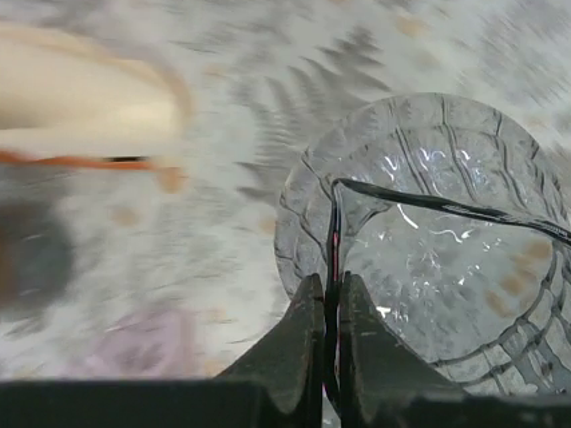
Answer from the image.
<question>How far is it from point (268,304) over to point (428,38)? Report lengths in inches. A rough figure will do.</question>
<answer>About 9 in.</answer>
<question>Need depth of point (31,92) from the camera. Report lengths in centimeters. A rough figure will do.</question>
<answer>About 30 cm.</answer>
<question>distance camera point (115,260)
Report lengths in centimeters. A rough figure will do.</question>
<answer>About 41 cm.</answer>
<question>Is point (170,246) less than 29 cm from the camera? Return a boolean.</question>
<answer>False</answer>
